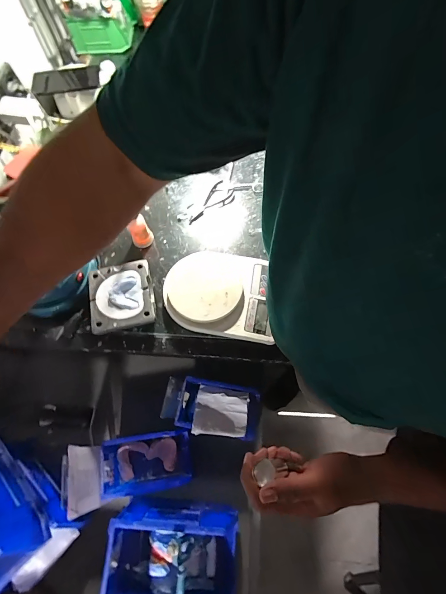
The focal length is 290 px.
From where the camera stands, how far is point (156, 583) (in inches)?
19.85

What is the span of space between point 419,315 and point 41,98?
0.919 metres

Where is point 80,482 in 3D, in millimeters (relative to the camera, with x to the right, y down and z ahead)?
(-258, 334, 527)

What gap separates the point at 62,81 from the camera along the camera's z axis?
75.8 centimetres

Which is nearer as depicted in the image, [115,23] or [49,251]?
[49,251]

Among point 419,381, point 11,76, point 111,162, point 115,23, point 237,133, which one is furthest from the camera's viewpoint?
point 115,23

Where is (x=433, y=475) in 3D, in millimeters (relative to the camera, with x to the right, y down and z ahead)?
(217, 185, 301)

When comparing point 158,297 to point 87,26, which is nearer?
point 158,297

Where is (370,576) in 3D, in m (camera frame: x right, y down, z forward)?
(0.514, 0.972, 1.017)

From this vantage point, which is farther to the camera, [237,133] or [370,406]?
[370,406]

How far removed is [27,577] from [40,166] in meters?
0.668

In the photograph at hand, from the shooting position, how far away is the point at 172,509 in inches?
22.73

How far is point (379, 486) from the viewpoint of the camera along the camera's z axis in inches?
12.00

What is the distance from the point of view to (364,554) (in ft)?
3.590

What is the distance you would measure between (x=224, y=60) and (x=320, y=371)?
296 mm

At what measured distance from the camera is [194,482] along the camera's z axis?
0.616 m

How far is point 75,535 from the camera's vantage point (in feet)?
1.813

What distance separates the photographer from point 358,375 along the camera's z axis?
30.4 centimetres

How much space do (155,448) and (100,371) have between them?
0.734 ft

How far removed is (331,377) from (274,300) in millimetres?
109

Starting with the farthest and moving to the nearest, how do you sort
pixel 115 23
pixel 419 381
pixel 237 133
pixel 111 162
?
pixel 115 23
pixel 419 381
pixel 111 162
pixel 237 133

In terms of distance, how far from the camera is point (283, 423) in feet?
4.446

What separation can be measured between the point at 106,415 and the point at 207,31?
2.461 feet
